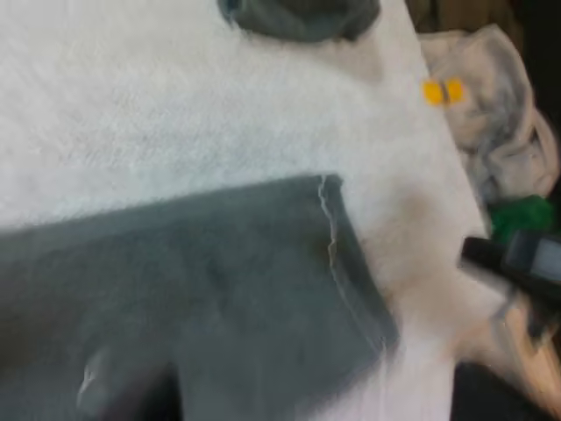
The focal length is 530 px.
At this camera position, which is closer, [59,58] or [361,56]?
[59,58]

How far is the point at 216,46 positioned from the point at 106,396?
9.52 inches

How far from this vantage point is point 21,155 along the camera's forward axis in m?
0.27

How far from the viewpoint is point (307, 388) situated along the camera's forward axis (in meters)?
0.34

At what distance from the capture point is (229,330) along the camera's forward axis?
1.033 ft

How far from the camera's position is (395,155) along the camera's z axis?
54.1 centimetres

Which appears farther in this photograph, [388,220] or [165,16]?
[388,220]

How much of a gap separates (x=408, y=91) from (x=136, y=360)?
0.44 m

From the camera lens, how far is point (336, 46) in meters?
0.50

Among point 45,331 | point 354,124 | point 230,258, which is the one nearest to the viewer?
point 45,331

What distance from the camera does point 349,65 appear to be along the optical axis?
1.674 feet

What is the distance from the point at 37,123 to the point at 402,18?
18.91 inches

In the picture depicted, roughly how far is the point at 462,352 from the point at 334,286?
0.20 m

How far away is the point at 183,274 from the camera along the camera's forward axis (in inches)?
12.05

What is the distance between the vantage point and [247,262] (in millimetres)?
341

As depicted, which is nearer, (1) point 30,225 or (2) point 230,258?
(1) point 30,225

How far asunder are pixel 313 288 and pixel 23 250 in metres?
0.19

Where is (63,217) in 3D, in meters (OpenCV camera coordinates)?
(-0.115, -0.001, 0.272)

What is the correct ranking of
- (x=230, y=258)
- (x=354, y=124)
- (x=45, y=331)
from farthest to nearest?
(x=354, y=124)
(x=230, y=258)
(x=45, y=331)

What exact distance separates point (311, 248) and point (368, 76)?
226mm

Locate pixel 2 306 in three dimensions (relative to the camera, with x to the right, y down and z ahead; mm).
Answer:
(-127, 38, 237)

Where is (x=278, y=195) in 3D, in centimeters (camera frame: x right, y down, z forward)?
(-1.0, -1.8, 38.8)

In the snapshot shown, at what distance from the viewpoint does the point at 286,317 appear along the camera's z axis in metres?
0.35
